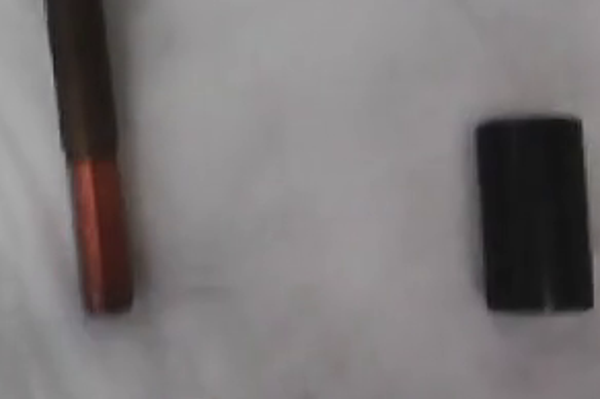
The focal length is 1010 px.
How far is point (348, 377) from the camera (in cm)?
17.9
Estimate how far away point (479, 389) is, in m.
0.181
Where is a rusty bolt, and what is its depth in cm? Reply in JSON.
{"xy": [85, 97], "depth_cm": 16.9}
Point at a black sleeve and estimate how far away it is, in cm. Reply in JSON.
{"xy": [537, 216], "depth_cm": 16.9}
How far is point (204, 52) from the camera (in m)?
0.180
